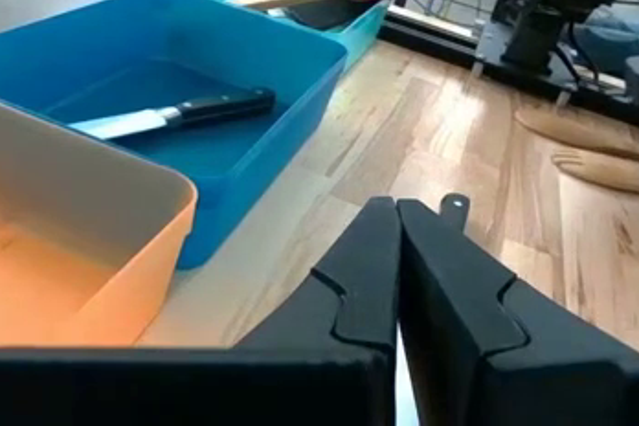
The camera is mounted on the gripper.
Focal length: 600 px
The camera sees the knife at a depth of 49.1 cm.
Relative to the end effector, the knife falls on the left.
